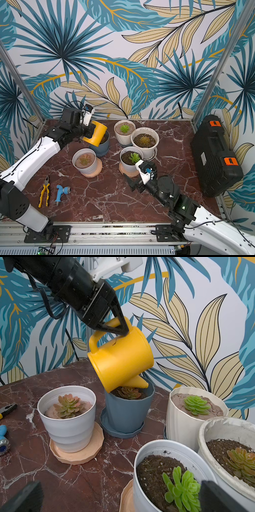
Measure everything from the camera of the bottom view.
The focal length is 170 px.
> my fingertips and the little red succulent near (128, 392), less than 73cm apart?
yes
